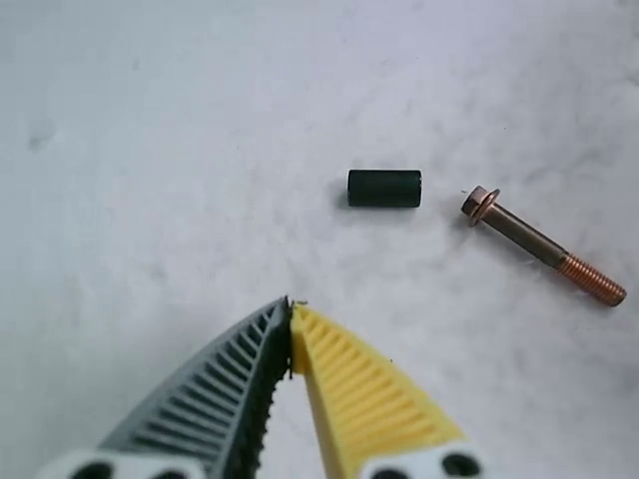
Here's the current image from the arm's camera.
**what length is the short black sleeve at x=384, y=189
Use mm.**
32 millimetres.

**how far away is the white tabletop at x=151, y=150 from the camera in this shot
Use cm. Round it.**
23 centimetres.

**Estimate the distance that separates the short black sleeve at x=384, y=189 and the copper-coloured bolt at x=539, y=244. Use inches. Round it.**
3 inches.

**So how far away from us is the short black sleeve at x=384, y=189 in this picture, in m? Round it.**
0.20 metres.

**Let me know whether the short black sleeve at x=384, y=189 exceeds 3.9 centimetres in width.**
No.

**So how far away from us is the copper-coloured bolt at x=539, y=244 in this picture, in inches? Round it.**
7 inches.

